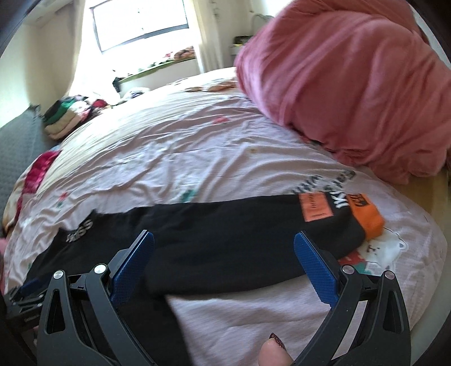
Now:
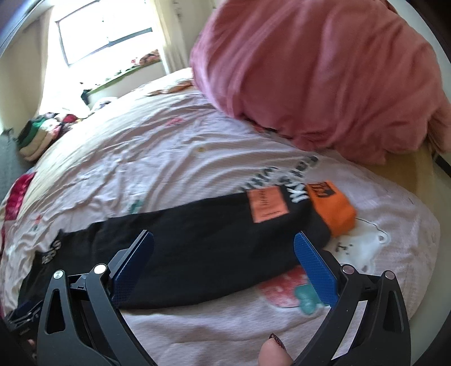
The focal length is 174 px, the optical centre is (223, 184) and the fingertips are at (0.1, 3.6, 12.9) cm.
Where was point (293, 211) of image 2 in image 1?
[336, 215]
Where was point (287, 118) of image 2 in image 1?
[333, 133]
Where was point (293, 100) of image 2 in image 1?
[341, 119]
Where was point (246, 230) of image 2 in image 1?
[298, 227]
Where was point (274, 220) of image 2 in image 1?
[320, 221]
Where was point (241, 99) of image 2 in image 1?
[294, 110]
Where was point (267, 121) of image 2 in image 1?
[314, 134]
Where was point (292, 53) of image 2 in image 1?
[344, 77]
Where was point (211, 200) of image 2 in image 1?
[267, 198]
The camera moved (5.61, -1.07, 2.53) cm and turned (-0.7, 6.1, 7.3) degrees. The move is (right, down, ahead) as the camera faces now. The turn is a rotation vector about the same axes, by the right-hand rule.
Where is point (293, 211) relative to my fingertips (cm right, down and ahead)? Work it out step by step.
In image 1: (336, 215)
Lens distortion: too large to triangulate
Depth ≈ 19.0 cm
Right of the camera ≈ 8.2 cm
Down from the camera ≈ 3.2 cm
Offset = (right, down, depth) − fingertips = (8.2, 3.2, 19.0) − (0.1, 3.6, 12.9) = (8.1, -0.4, 6.1) cm
Between the fingers? no
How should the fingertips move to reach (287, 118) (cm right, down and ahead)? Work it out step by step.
In image 1: (333, 133)
Lens distortion: too large to triangulate
Depth ≈ 26.7 cm
Right of the camera ≈ 10.8 cm
Down from the camera ≈ -11.4 cm
Offset = (right, down, depth) − fingertips = (10.8, -11.4, 26.7) − (0.1, 3.6, 12.9) = (10.7, -15.0, 13.8) cm
Between the fingers? no
